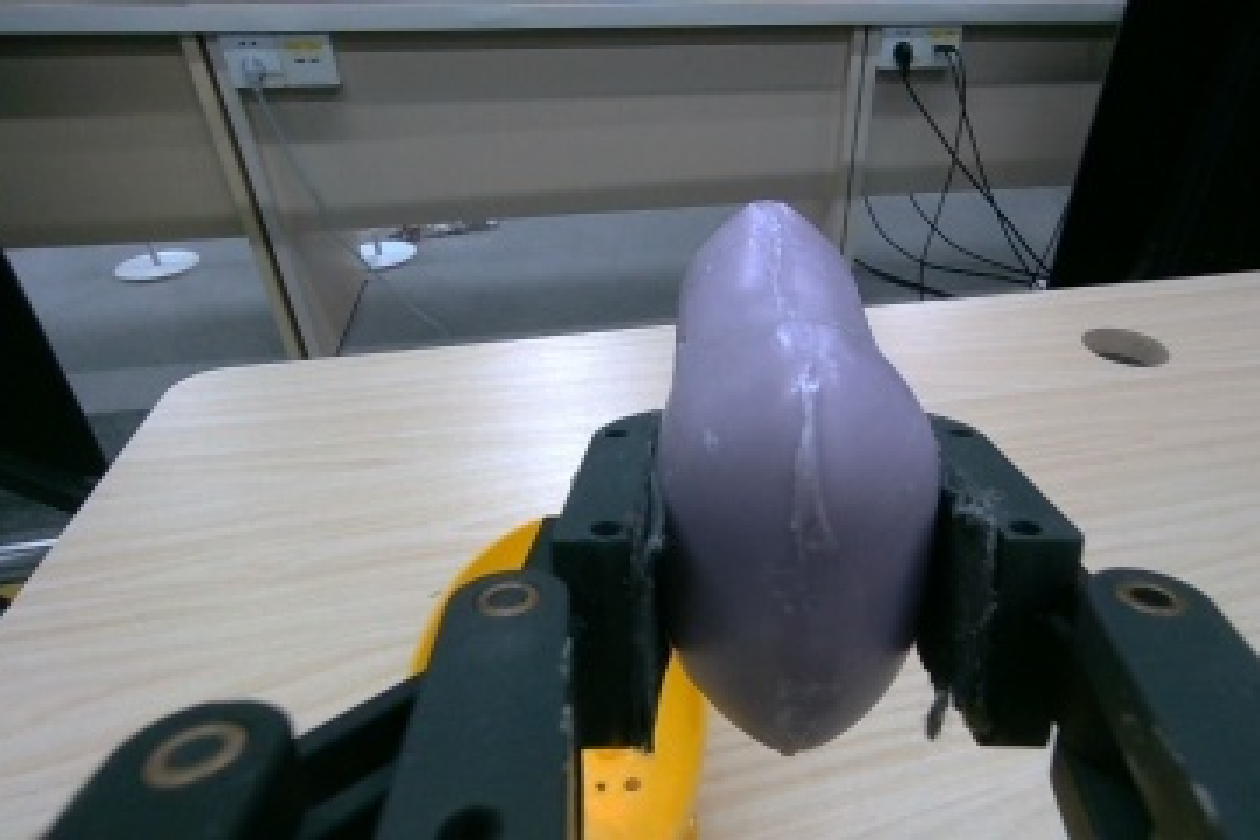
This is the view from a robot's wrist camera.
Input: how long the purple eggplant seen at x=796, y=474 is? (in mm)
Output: 70 mm
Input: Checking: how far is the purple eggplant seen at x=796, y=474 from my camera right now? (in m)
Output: 0.073 m
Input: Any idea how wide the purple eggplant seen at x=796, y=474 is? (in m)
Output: 0.030 m
